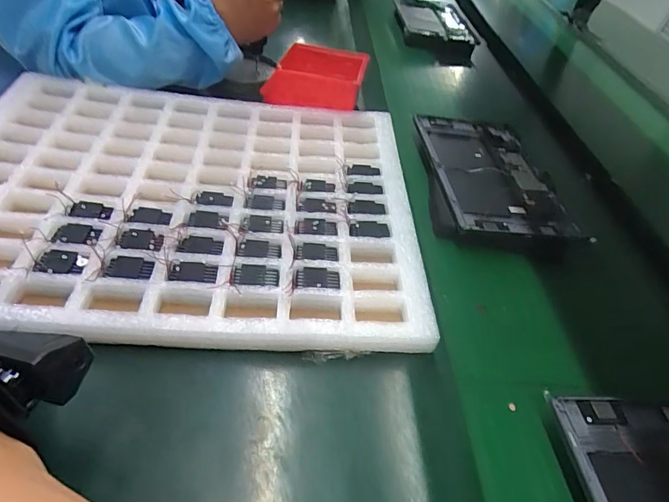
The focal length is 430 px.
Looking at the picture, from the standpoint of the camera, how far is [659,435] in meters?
0.333

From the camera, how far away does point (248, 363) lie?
34.6 centimetres

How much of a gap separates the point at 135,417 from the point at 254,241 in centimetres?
17.6

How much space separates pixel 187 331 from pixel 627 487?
33.6 centimetres

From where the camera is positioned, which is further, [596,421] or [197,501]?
[596,421]

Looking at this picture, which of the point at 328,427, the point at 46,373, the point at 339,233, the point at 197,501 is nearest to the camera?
the point at 46,373

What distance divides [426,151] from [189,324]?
402 millimetres

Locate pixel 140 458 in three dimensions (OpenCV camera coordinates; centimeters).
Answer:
(-12.9, 13.8, 28.7)

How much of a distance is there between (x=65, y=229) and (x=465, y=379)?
0.377 metres

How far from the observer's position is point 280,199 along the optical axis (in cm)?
45.6

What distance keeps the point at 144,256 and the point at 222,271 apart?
2.76 inches

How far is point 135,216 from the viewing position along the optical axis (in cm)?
41.5

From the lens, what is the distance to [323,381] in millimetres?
343

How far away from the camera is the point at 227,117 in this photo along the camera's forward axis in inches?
21.88

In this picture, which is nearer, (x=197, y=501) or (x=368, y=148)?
(x=197, y=501)

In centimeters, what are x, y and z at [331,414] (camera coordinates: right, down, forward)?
(-0.2, 12.3, 32.5)

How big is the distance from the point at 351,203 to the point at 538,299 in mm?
214

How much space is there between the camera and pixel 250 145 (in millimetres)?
524

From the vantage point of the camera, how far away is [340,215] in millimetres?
442

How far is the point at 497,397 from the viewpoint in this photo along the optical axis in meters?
0.364

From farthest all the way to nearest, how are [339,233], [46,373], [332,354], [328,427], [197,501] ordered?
[339,233] > [332,354] > [328,427] > [197,501] > [46,373]

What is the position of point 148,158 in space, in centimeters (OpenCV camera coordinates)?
(-20.8, -10.3, 48.2)

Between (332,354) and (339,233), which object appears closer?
(332,354)
